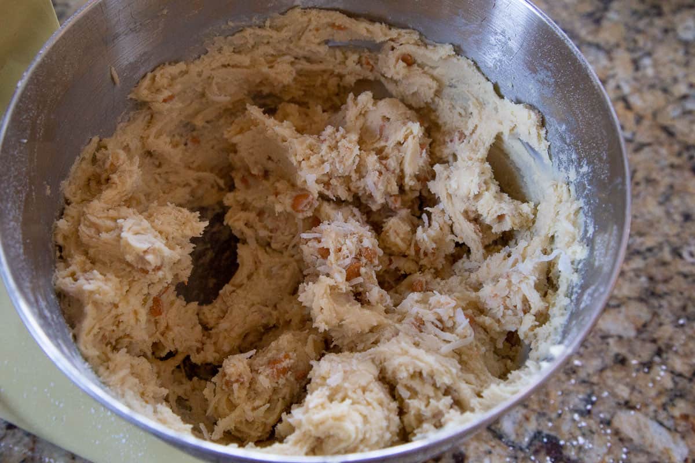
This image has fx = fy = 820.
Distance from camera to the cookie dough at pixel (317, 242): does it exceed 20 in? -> no
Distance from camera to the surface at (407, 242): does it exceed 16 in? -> no
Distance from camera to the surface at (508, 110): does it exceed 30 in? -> no
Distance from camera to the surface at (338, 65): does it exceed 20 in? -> no
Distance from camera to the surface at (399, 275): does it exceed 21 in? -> no
